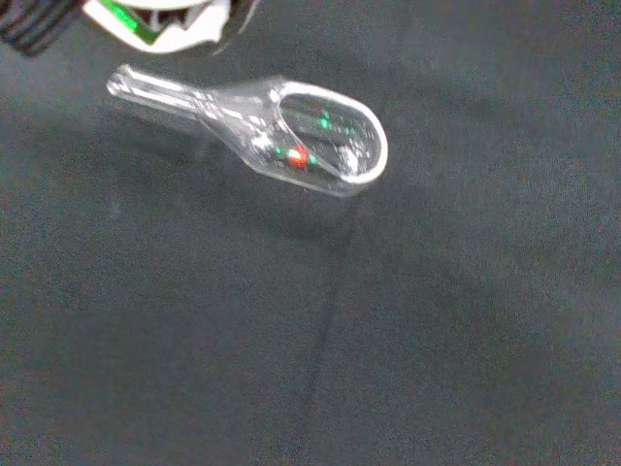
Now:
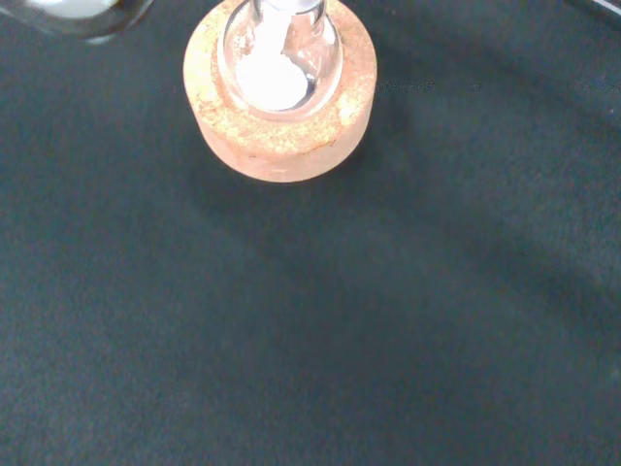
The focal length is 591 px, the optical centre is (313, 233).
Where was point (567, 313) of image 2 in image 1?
[51, 169]
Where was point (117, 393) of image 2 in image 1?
out of view
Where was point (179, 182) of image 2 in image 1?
out of view
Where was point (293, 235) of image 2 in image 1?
out of view
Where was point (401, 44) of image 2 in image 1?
out of view
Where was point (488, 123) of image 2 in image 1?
out of view
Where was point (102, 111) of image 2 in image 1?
out of view
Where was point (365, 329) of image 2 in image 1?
out of view
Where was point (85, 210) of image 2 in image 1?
out of view
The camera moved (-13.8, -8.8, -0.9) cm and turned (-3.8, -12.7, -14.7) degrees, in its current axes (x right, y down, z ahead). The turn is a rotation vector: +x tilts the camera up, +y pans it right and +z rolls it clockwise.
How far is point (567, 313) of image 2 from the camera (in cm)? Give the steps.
In image 1: (51, 169)
Lens distortion: small
With the camera's turn undone = (51, 169) rotated by (3.8, 12.7, 14.7) degrees = (220, 90)
Shift in x = 220 - 567 = -347 px
Pixels from centre = 220 - 313 = -93 px
Depth = (focal length * move right - pixels from centre * move ahead) / shift = (591 * (-13.8) - (-93) * (-0.9)) / (-347) = (-8155.8 - 83.7) / (-347) = -8239.5 / (-347) = 23.7 cm
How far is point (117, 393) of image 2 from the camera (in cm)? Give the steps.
In image 1: out of view, so can't triangulate
Depth ≈ 22.9 cm
